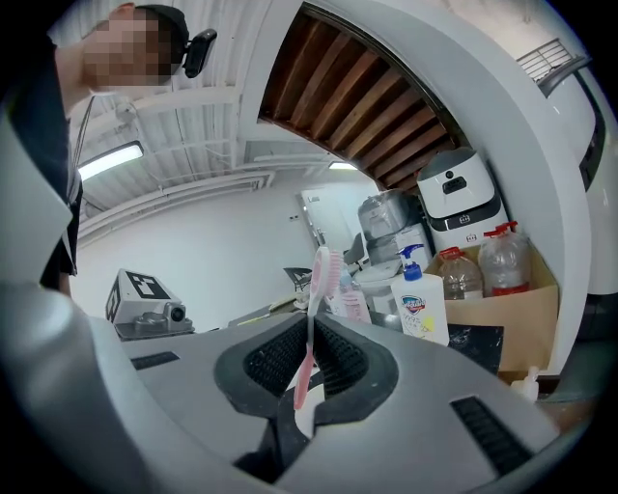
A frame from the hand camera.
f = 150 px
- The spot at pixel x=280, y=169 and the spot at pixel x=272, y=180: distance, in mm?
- Roughly 307 mm.
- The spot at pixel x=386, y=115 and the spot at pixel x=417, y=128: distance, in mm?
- Roughly 380 mm.
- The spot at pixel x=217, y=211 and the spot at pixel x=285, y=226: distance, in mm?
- Roughly 1268 mm.
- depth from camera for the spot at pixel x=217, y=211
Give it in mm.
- Roughly 2295 mm.
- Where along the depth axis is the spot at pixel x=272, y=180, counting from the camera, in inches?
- Roughly 111.6 in.
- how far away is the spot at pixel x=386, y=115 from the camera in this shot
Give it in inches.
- Roughly 46.3 in.
